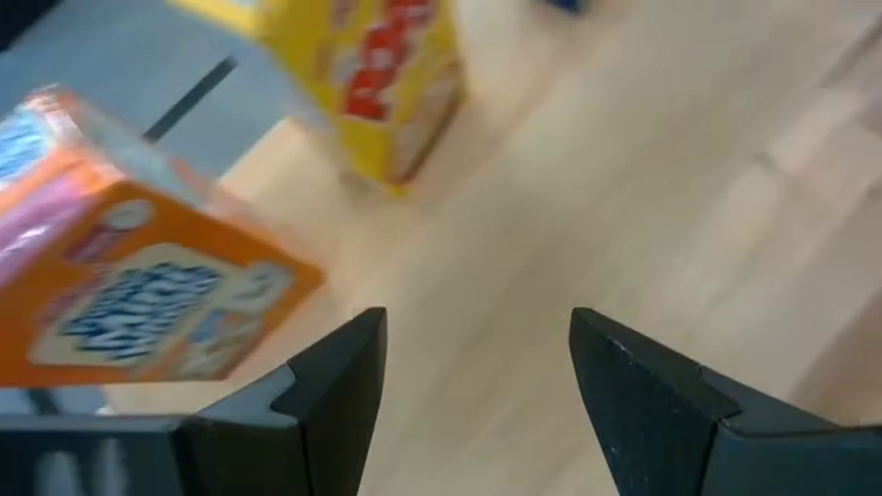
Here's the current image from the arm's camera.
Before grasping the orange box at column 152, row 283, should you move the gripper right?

no

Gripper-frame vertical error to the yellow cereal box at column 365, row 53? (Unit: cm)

It's 6.7 cm up in the gripper's frame.

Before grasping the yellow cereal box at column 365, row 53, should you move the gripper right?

no

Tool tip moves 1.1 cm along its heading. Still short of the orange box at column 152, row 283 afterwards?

yes

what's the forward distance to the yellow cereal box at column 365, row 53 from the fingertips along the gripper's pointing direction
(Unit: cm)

Something like 6.2 cm.

